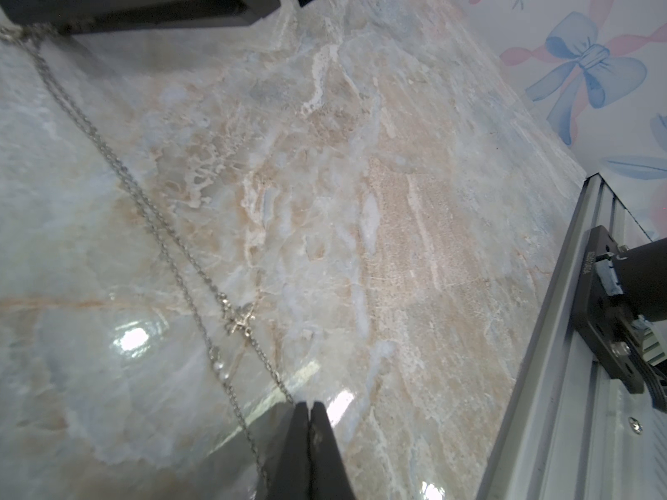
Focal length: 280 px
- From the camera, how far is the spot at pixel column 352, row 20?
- 9.8 inches
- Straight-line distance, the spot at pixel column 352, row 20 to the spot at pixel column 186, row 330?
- 10.8 inches
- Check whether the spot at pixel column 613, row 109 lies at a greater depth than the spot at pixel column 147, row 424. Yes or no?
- yes
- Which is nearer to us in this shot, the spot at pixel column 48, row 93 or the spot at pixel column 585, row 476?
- the spot at pixel column 48, row 93
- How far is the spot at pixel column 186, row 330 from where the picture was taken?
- 3.5 inches
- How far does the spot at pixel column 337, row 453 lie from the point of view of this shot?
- 2.8 inches
